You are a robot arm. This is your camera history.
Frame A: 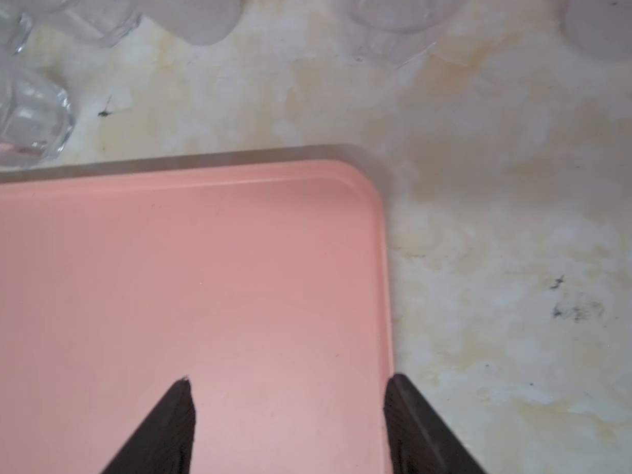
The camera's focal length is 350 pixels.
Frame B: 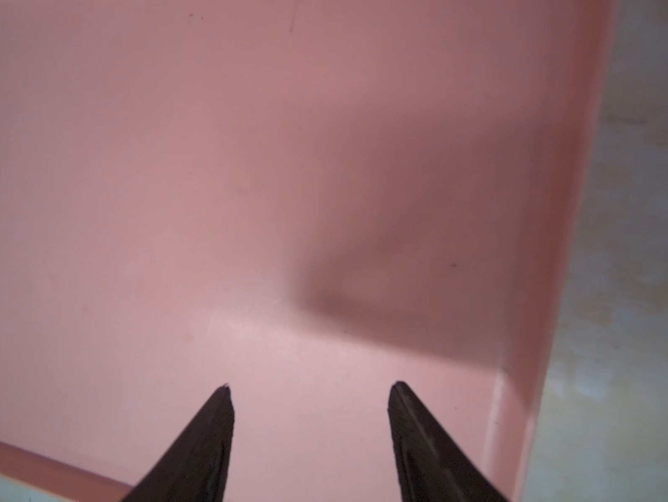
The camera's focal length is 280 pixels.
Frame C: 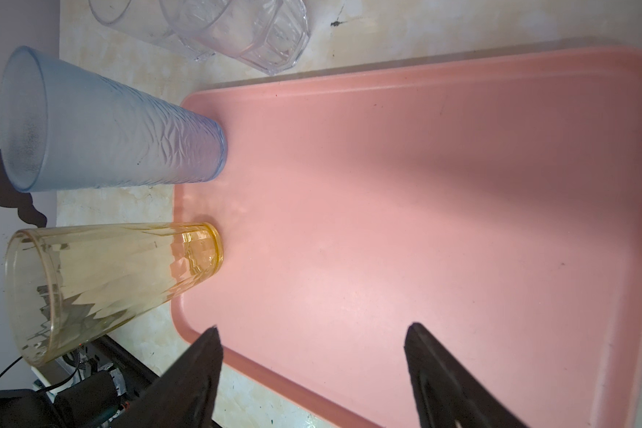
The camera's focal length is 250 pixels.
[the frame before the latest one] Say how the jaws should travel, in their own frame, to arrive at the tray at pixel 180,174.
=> 6.0 centimetres to the left, 5.3 centimetres up, 7.2 centimetres forward
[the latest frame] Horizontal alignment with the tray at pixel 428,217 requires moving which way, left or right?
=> Right
